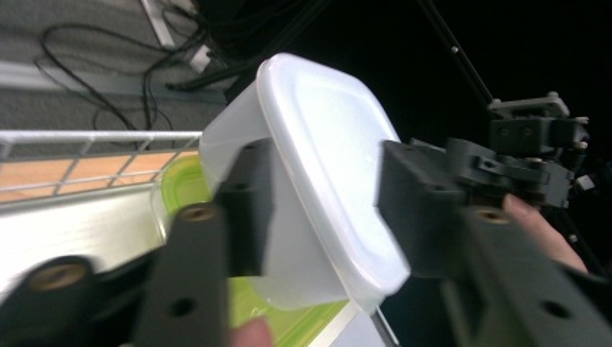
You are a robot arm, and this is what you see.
Input: How much more distant from the viewpoint is the surface at [459, 61] than the surface at [18, 230] (meters)? Answer in JSON.
Output: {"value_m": 0.989}
Input: What's the spatial distance between the surface at [18, 230] and the surface at [326, 48] (meters)? Answer in JSON.
Output: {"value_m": 1.337}
Input: How far from the camera would you say the surface at [326, 48] is (meters)? Answer in JSON.
Output: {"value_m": 1.332}
Input: between the surface at [20, 268] and the surface at [248, 49] which is further from camera
Answer in JSON.
Output: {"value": "surface at [248, 49]"}
Input: Give the depth of the surface at [227, 62] relative to the camera. (Unit: meters) Answer in JSON.
Output: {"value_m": 1.660}
Input: Depth to the surface at [93, 221], please. (Unit: meters) Answer in JSON.
Output: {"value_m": 0.159}
Input: So how far is the surface at [93, 221] from the surface at [227, 62] (meters)? Answer in JSON.
Output: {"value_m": 1.649}
Input: Can you estimate how far the surface at [248, 49] is from the surface at [459, 61] (meters)? Answer in JSON.
Output: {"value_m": 0.963}
